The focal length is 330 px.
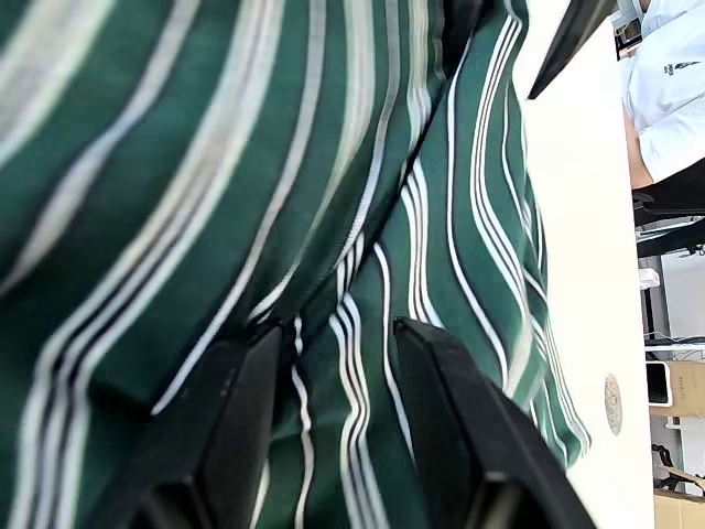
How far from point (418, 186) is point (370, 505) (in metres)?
0.104

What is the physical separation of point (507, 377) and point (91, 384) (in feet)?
0.424

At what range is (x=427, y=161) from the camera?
129 millimetres

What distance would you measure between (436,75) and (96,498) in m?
0.177

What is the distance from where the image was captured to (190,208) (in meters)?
0.078

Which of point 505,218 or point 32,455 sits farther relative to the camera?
point 505,218

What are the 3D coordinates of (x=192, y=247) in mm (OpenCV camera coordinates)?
(-37, -10, 78)

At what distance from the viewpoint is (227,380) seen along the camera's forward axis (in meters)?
0.066

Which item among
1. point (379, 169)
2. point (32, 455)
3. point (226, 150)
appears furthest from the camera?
point (379, 169)

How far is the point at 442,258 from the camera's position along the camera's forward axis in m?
0.122

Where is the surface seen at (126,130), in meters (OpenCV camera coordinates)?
(-0.048, -0.034, 0.072)

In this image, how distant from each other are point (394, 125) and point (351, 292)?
6.6 cm

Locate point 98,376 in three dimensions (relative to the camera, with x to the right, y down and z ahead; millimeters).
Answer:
(-52, 18, 69)

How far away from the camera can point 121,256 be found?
0.232ft

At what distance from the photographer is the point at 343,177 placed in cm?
10.4

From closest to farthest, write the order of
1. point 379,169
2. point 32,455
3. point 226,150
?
1. point 32,455
2. point 226,150
3. point 379,169

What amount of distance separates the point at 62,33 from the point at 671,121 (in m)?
1.156

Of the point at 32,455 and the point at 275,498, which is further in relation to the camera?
the point at 275,498

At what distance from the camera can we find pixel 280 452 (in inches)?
3.67

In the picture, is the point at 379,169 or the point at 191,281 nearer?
the point at 191,281

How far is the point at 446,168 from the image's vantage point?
0.132 m

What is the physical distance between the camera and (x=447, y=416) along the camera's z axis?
0.062m

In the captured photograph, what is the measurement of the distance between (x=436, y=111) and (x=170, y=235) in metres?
0.114
